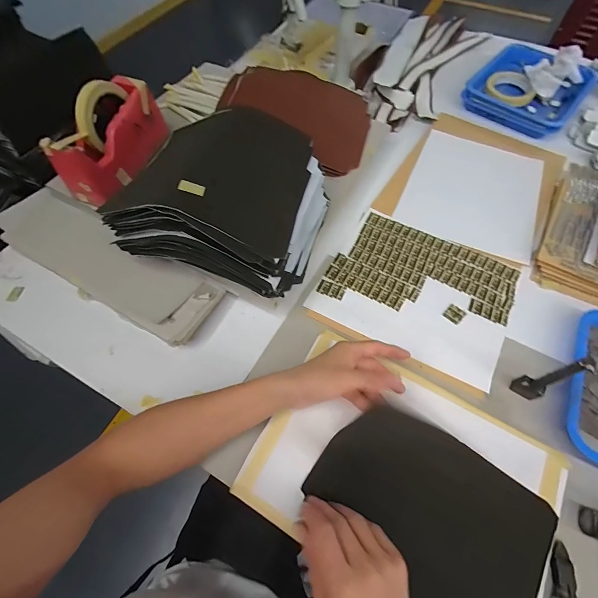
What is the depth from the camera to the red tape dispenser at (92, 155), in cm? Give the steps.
Opposite edges: (148, 88), (62, 180)
True span across the view ≈ 20.3 cm
Span in pixels = √((148 - 62)² + (180 - 88)²) = 126 px
Focal length ≈ 330 px
Distance from the camera = focal length · true span / span in pixels = 330 · 20.3 / 126 = 53.2 cm
